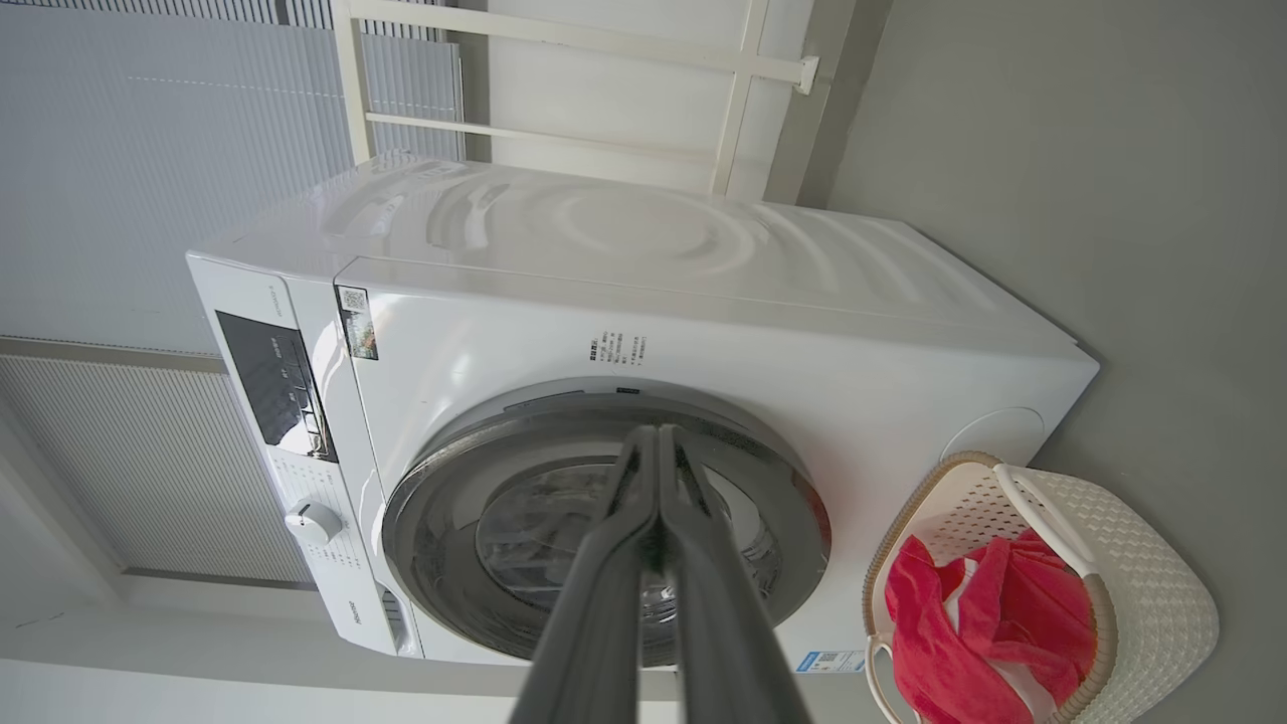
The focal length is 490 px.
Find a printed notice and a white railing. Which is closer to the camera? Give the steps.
Printed notice: at (618, 348), depth: about 44.0 cm
White railing: at (739, 61), depth: about 115.9 cm
Depths: 44.0 < 115.9
Closer: printed notice
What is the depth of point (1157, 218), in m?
0.44
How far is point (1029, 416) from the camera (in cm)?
49.3
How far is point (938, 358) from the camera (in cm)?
45.0
